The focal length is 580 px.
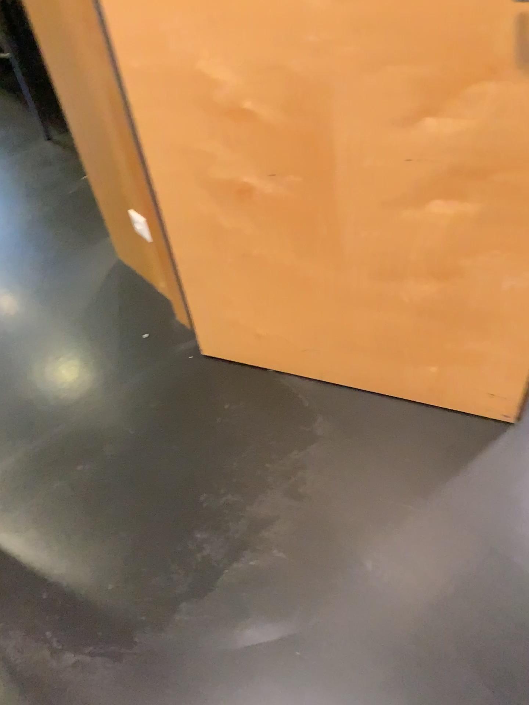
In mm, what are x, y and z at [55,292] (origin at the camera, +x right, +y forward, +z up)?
(-786, 2207, 201)

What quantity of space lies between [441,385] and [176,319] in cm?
89

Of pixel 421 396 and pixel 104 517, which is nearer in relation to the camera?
pixel 104 517

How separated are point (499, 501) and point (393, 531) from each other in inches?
10.5

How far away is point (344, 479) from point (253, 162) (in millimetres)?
811

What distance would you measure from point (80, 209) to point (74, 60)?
3.57ft

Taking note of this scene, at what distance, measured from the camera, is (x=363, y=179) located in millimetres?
1208

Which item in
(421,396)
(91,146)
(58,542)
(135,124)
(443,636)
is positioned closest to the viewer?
(443,636)

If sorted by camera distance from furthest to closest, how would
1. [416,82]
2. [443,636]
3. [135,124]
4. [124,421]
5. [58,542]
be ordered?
1. [124,421]
2. [58,542]
3. [135,124]
4. [443,636]
5. [416,82]

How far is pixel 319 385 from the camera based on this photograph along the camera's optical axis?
173cm

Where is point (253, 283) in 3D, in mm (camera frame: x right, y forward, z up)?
(-26, 1551, 163)

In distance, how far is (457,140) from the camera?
1.08 metres

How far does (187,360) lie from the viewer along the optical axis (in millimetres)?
1869

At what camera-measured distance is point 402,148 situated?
3.70ft

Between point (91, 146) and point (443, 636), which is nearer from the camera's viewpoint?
point (443, 636)

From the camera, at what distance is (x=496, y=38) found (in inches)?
36.9

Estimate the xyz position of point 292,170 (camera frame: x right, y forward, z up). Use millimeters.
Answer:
(62, 1260, 376)

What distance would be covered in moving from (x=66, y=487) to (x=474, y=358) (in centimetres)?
112

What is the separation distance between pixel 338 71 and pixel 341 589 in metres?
1.07

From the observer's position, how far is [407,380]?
1.60m

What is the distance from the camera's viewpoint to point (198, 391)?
1768mm

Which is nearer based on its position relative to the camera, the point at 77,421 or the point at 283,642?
the point at 283,642

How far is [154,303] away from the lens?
2086 millimetres
